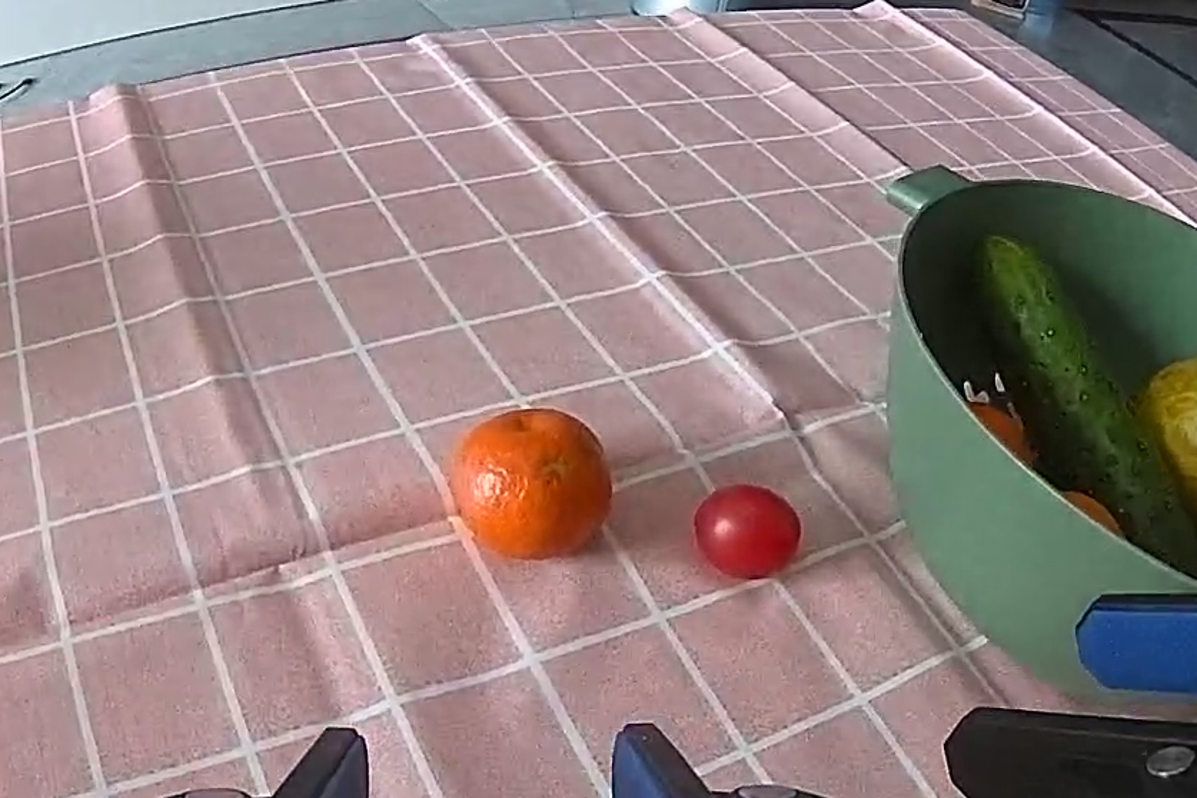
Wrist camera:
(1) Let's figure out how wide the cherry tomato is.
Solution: About 1.2 inches.
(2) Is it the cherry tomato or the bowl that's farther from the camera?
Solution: The bowl.
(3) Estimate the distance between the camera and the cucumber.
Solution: About 11.2 inches.
